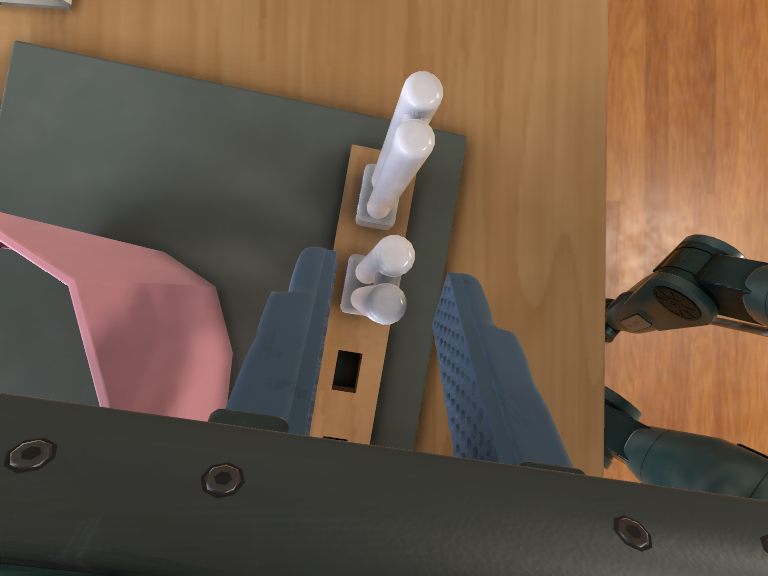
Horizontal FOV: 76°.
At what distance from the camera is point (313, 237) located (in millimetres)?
299

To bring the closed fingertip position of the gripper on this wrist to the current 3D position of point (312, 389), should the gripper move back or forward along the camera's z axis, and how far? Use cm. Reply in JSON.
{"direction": "back", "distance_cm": 6.1}

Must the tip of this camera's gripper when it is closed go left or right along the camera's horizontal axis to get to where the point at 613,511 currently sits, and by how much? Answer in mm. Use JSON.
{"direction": "right", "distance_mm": 29}

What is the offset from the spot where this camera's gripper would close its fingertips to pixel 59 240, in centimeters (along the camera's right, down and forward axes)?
(-10.5, -1.6, 0.7)

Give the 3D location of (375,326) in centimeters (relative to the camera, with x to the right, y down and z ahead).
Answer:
(-0.5, 2.2, 28.7)

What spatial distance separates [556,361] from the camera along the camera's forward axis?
1.071 feet

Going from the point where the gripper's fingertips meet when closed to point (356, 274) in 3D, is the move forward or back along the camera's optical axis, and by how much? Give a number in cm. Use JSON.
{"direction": "forward", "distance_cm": 10.3}

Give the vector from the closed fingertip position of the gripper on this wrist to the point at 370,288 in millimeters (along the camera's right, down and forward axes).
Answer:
(-5, 0, 3)

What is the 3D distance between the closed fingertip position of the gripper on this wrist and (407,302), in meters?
0.153

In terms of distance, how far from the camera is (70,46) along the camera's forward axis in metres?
0.297

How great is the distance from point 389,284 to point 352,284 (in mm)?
119

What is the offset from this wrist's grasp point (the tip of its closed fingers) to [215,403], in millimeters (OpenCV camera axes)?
(-89, 60, 106)

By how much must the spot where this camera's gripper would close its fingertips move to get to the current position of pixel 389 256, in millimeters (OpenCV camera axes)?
(1, -9, -8)

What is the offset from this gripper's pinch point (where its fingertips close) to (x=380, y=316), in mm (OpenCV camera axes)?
(-2, 8, -9)

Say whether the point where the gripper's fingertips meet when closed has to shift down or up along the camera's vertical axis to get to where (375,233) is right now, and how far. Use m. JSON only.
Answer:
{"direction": "up", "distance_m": 0.032}

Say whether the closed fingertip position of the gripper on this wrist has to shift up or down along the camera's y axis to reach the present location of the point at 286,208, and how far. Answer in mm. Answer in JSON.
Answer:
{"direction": "up", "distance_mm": 48}

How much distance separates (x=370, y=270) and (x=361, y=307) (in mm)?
13

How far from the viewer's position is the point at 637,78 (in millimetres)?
1252

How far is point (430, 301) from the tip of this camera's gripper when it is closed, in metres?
0.156
